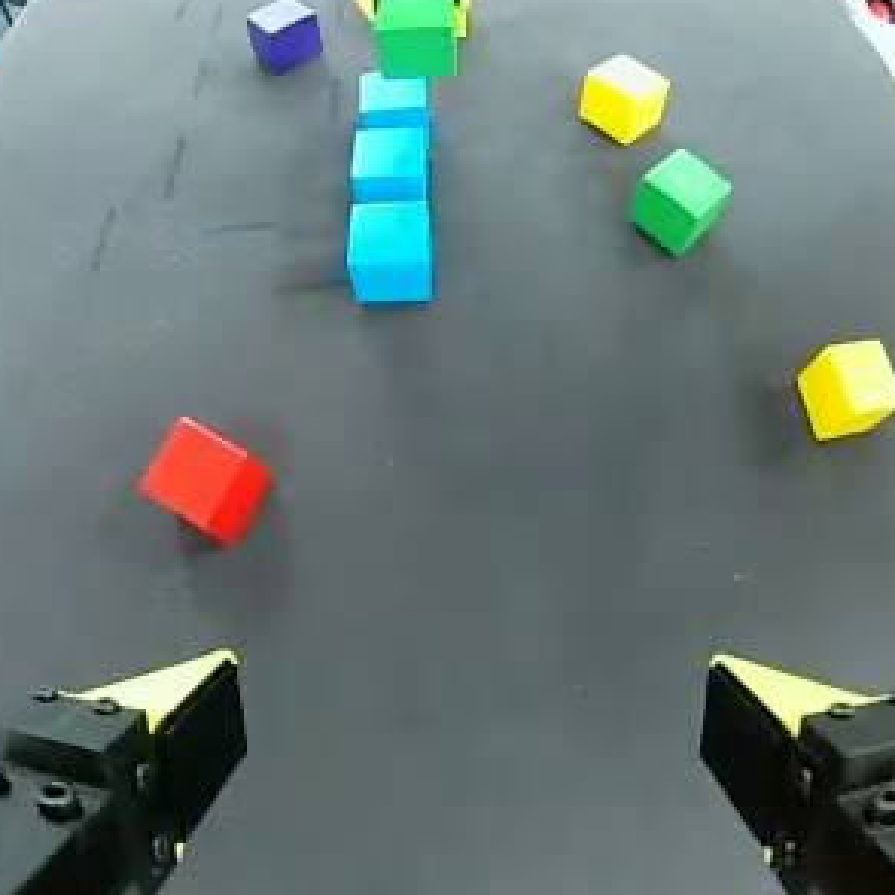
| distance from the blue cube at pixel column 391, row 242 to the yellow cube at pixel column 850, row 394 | 7.3 inches |
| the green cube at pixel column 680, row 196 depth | 9.7 inches |
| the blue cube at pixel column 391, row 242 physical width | 1.2 inches |
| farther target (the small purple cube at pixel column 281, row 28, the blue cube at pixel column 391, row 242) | the small purple cube |
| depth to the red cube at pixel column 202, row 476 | 8.0 inches |
